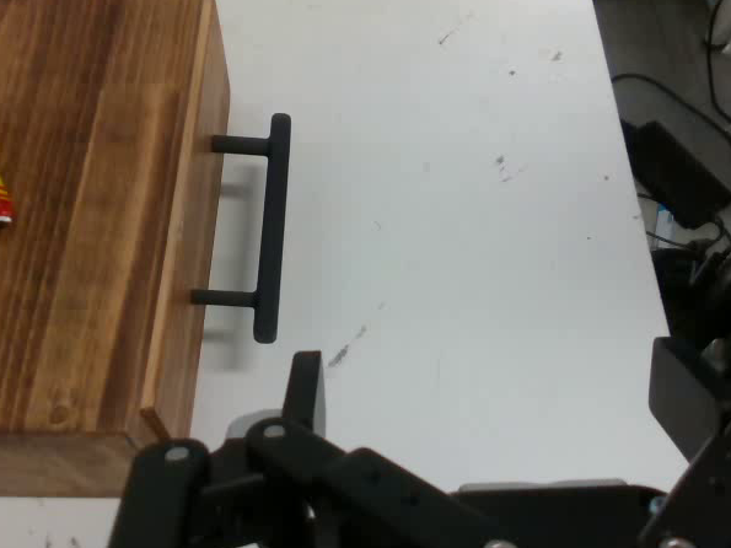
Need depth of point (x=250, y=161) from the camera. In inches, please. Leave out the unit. 23.7
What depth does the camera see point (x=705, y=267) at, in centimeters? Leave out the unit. 97.4
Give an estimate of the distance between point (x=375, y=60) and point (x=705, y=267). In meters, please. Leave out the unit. 0.564
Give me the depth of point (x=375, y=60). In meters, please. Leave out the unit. 0.660
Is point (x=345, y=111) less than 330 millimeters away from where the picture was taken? nope
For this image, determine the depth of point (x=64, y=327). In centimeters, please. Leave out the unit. 37.8
